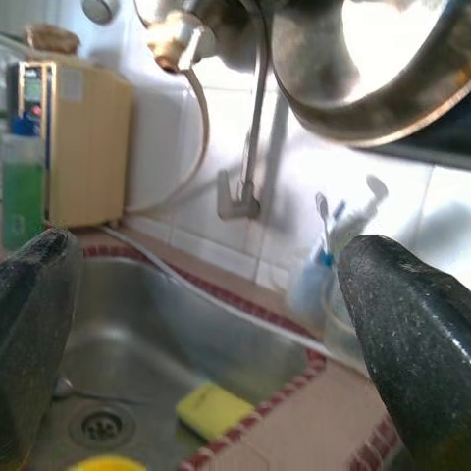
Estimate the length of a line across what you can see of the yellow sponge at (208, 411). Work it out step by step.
Real size ≈ 6.9 cm
Edges: (189, 426), (230, 395)
Size in pixels = √((230 − 189)² + (426 − 395)²) = 51 px
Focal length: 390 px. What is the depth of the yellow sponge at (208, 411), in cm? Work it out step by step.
Distance from the camera = focal length × real size ÷ size in pixels = 390 × 6.9 ÷ 51 = 52.8 cm
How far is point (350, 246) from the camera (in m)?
0.10
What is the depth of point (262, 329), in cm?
48.5
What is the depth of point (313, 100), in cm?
44.3
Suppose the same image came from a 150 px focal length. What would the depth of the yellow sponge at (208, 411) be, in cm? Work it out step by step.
Distance from the camera = focal length × real size ÷ size in pixels = 150 × 6.9 ÷ 51 = 20.3 cm
